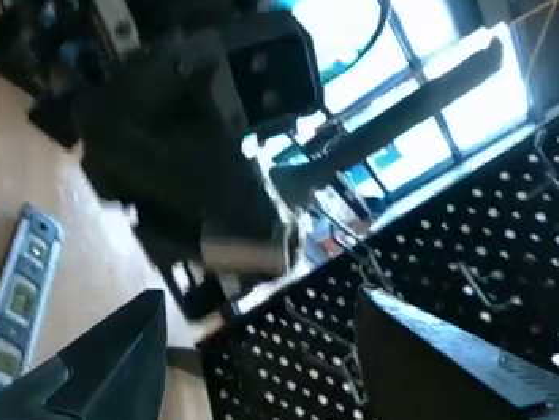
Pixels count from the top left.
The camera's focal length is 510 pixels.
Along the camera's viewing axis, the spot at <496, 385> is 6.7 cm out.
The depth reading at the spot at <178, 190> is 15.3 cm.
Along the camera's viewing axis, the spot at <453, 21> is 398.9 cm out.
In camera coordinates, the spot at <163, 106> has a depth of 17.4 cm.
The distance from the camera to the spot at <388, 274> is 47.0 cm.
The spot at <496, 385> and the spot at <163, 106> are 13.9 cm apart.
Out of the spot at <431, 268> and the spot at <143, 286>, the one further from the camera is the spot at <143, 286>.
